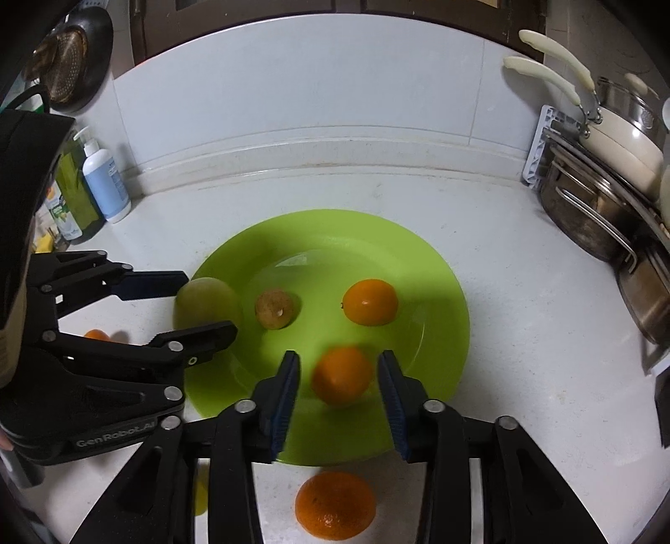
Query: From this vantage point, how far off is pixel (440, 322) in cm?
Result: 17.0 cm
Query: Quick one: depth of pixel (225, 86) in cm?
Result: 26.1 cm
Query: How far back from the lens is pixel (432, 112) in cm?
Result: 30.6 cm
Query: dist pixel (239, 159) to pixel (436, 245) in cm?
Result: 31.4 cm
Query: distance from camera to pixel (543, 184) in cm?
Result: 30.8 cm
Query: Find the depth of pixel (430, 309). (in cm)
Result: 18.0 cm
